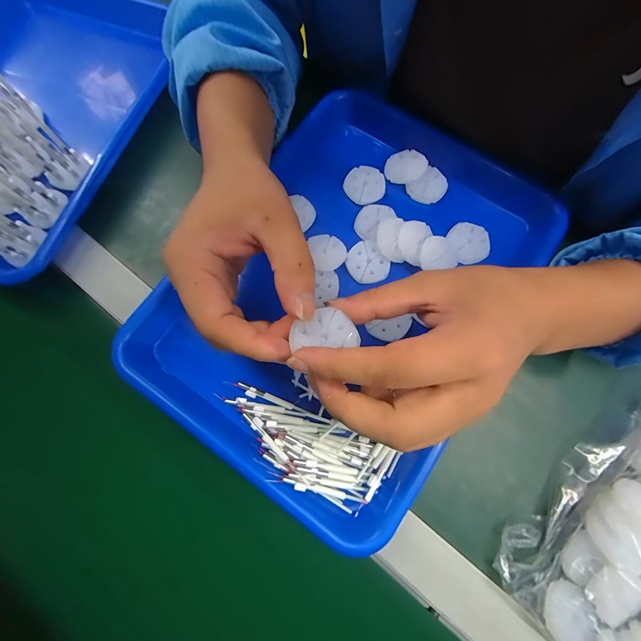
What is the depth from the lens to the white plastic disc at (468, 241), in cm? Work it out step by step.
Edge pixels: (446, 239), (489, 239)
Physical span across the view ≈ 3.9 cm
Span in the image = 489 - 446 = 43 px
Focal length ≈ 320 px
Depth = focal length * physical span / span in the image = 320 * 3.9 / 43 = 29.0 cm
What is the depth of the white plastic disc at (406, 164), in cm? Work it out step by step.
Edge pixels: (384, 166), (427, 166)
Physical span across the view ≈ 4.1 cm
Span in the image = 427 - 384 = 43 px
Depth = focal length * physical span / span in the image = 320 * 4.1 / 43 = 30.5 cm
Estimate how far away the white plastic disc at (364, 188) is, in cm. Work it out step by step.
Edge pixels: (342, 185), (385, 185)
Physical span across the view ≈ 4.0 cm
Span in the image = 385 - 342 = 43 px
Depth = focal length * physical span / span in the image = 320 * 4.0 / 43 = 29.8 cm
